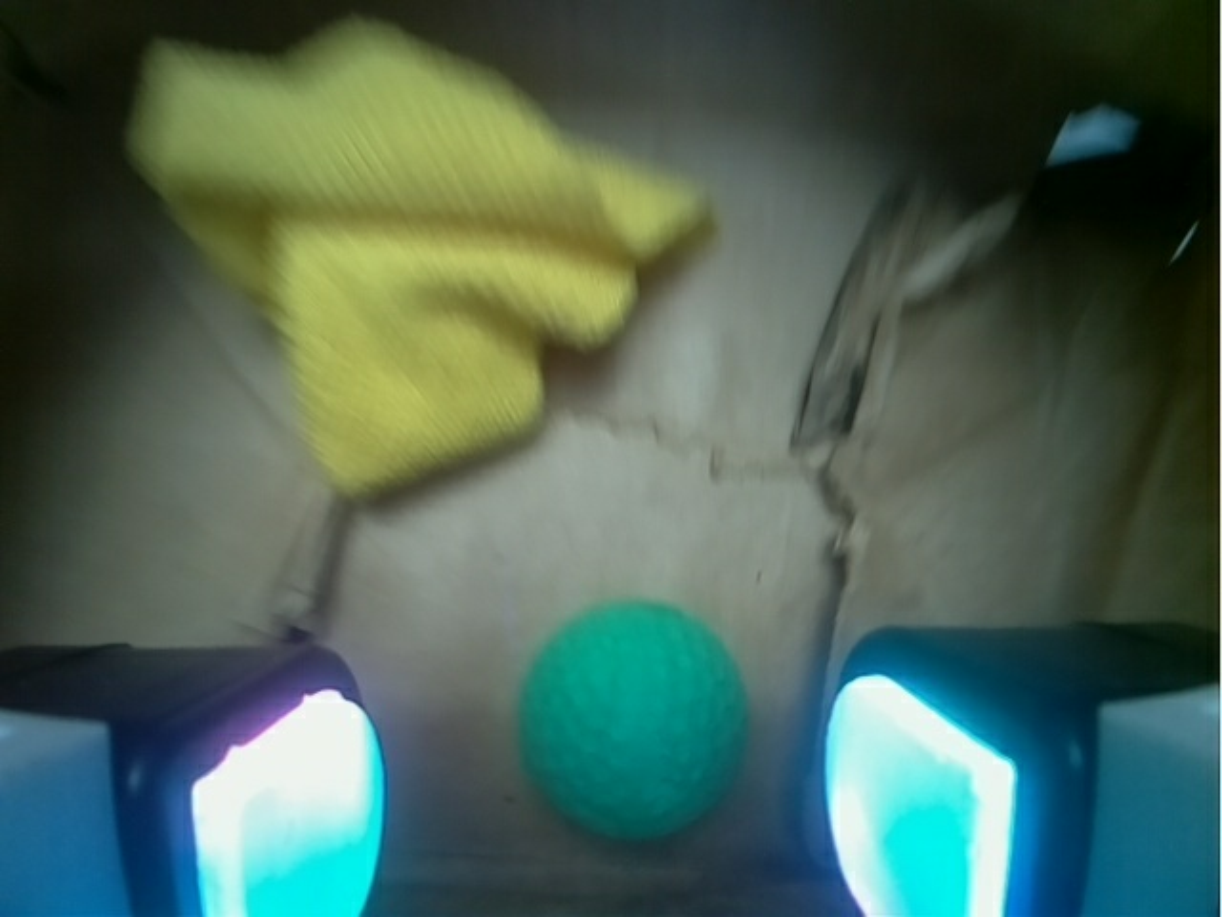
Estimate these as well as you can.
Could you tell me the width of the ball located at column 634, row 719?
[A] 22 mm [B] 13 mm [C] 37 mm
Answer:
C
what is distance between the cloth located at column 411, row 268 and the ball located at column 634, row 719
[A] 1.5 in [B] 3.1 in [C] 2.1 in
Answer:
B
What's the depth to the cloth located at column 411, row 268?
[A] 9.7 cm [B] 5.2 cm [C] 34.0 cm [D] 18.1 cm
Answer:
A
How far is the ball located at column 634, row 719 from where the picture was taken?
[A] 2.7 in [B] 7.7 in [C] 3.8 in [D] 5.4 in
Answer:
C
